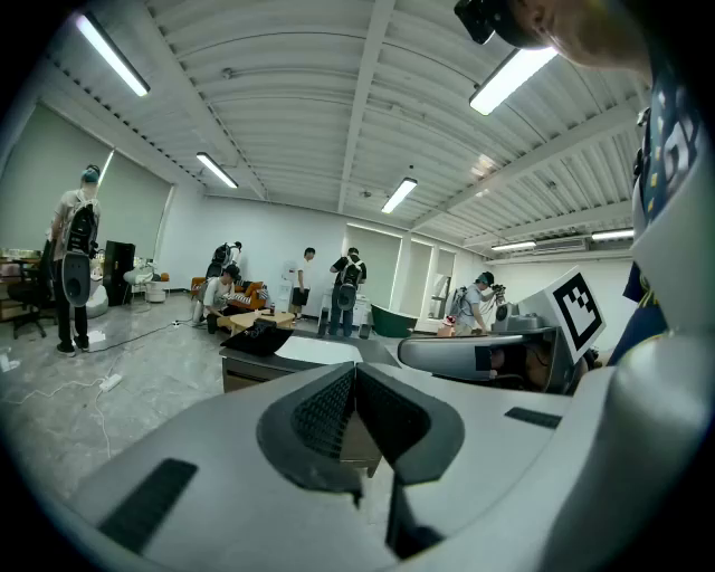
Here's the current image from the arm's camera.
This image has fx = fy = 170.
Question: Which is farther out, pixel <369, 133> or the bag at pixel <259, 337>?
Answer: pixel <369, 133>

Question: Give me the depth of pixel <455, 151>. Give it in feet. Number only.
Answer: 5.2

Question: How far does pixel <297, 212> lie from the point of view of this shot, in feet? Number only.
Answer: 13.2

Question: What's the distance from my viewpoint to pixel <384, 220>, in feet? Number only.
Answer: 13.6

